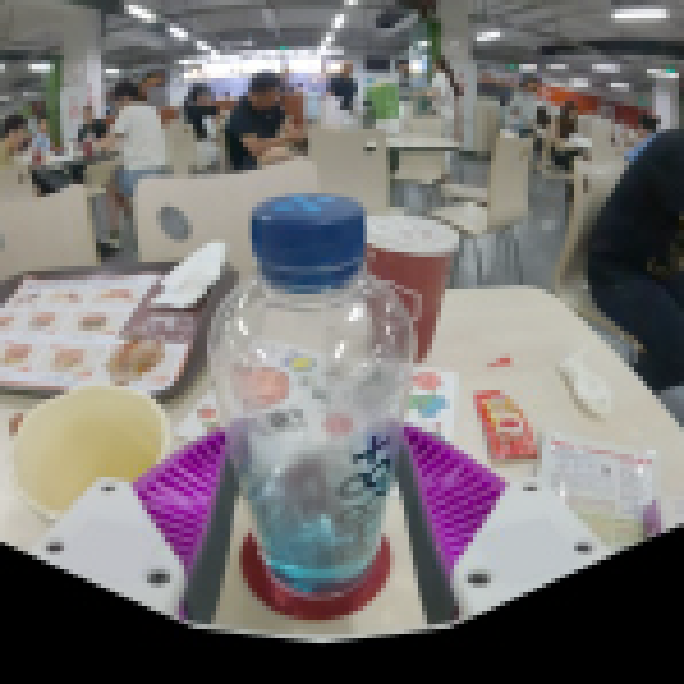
The z-distance from the camera to the yellow cup near (x=89, y=442) is 19.5 cm.
In this image, the depth of the surface at (x=589, y=429) is roughly 29.8 cm.
From the lens, the tray near (x=61, y=328) is about 40.2 cm away.
Along the camera's viewing axis, the red cup near (x=415, y=263) is 31.6 cm out.
The counter near (x=543, y=342) sits 41.2 cm from the camera.
The z-distance from the camera to the surface at (x=589, y=71) is 543.5 cm.
